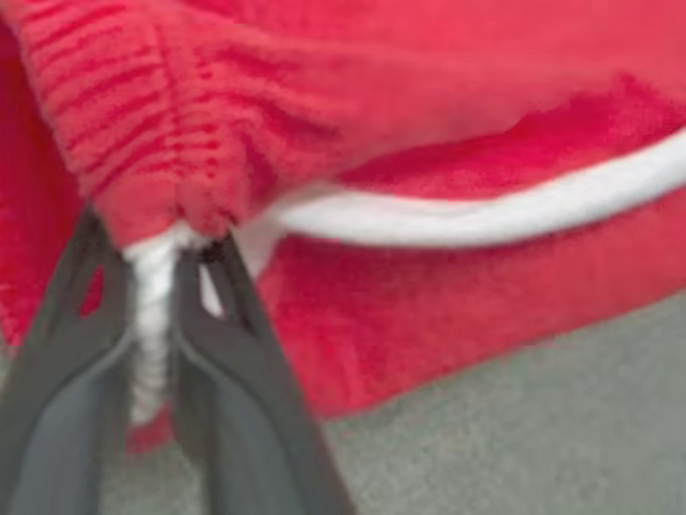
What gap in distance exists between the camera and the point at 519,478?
18.6 cm

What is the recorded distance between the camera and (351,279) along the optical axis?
163 millimetres

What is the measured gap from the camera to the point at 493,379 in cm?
19.0

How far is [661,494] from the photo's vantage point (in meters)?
0.204

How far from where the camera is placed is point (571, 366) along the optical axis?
0.667 ft

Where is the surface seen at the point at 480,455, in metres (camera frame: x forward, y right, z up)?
(0.183, 0.026, -0.039)

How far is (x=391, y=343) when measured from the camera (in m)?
0.168

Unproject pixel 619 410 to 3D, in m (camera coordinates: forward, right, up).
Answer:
(0.207, 0.059, -0.033)

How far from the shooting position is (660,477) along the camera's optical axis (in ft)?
0.675

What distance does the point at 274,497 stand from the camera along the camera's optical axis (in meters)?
0.069

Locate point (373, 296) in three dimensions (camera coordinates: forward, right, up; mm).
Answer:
(165, 5, -7)

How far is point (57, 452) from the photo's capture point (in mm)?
66
